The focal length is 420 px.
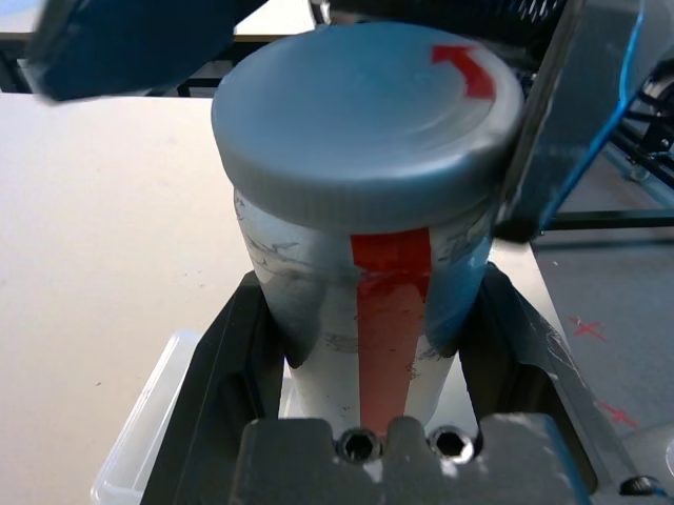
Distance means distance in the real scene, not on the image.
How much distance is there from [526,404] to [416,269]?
3.8 centimetres

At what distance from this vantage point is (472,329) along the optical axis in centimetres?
9.8

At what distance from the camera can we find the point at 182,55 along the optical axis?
94mm

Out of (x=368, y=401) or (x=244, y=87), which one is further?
(x=368, y=401)

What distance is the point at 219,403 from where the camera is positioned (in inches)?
3.08

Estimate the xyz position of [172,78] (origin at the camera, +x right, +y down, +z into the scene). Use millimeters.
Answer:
(-38, -40, 94)

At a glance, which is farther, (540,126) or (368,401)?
(368,401)

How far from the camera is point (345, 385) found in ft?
0.323

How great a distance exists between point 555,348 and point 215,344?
0.070 m

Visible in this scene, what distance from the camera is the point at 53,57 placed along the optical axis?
69 millimetres

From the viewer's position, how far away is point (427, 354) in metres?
0.092

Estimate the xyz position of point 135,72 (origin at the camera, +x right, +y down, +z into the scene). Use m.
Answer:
(-0.042, -0.038, 0.085)

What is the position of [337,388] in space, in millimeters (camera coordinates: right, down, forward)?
(0, 33, 101)

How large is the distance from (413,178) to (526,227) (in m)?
0.023

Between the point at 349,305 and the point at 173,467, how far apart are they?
0.128ft

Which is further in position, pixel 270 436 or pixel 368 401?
pixel 368 401

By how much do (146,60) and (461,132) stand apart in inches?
2.65

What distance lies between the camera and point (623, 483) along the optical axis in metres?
0.058

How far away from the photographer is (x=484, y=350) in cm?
9.1

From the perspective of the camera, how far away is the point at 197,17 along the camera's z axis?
0.309 ft
